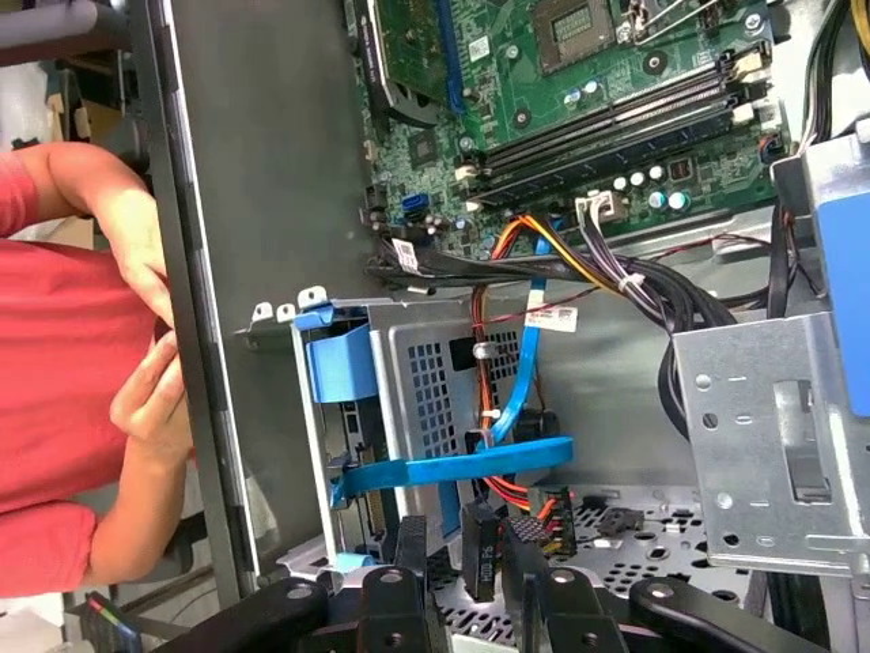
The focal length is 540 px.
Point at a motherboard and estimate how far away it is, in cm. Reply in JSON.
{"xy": [509, 108], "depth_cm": 32.0}
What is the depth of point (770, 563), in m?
0.13
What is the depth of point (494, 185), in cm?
31.9
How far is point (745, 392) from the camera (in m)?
0.13
